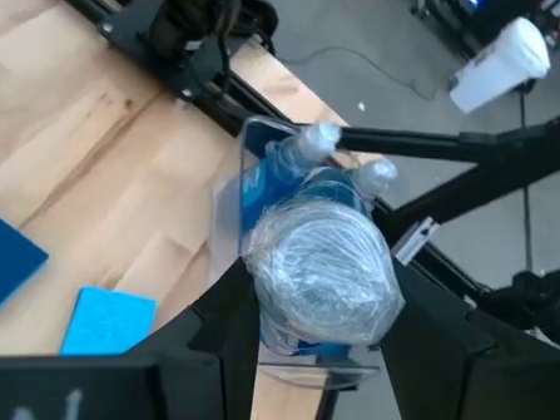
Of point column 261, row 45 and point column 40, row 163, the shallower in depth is point column 40, row 163.
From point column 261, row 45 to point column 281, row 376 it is 0.463 metres.
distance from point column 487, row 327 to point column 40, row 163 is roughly 0.396 metres
